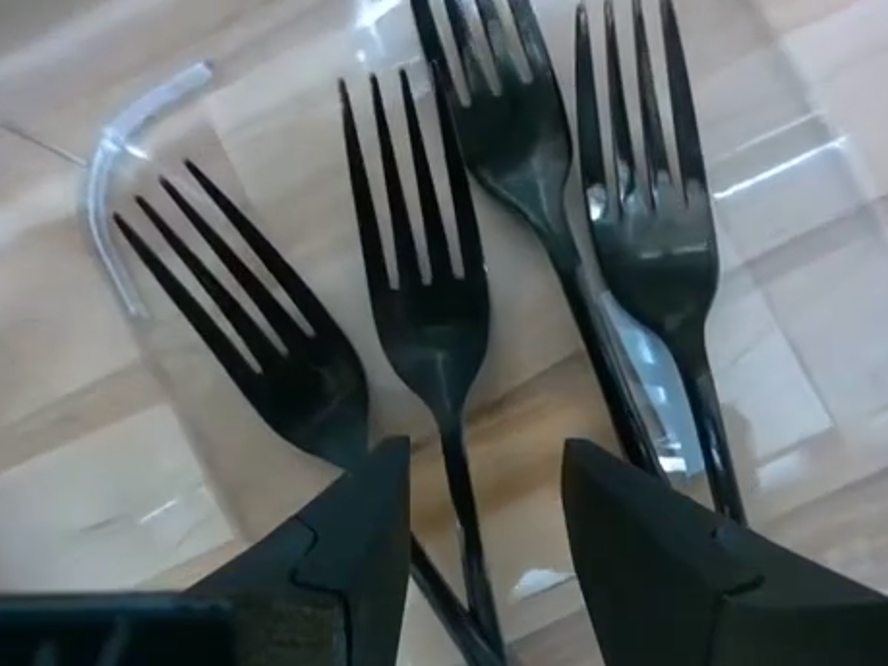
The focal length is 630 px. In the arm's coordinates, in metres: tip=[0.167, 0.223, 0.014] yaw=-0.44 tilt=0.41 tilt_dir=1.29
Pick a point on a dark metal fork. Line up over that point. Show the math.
Dark metal fork: at (513, 134)
Going straight down, the gripper lands at: (487, 451)
Error right in the image ≈ 0.005 m
Error up in the image ≈ 0.062 m
Image right, in the arm's axes = (cos(yaw), sin(yaw)) = (cos(-0.44), sin(-0.44)) = (0.905, -0.426)
Image up, in the arm's axes = (-sin(yaw), cos(yaw)) = (0.426, 0.905)
Move = error right × image right + error up × image up = 0.005 × (0.905, -0.426) + 0.062 × (0.426, 0.905) = (0.031, 0.054) m
Target = tip + move = (0.167, 0.223) + (0.031, 0.054) = (0.198, 0.277) m
Length of the move = √(0.031² + 0.054²) = 0.062 m
Lined up before moving (within 0.02 m)? 0.062 ≥ 0.02, so no
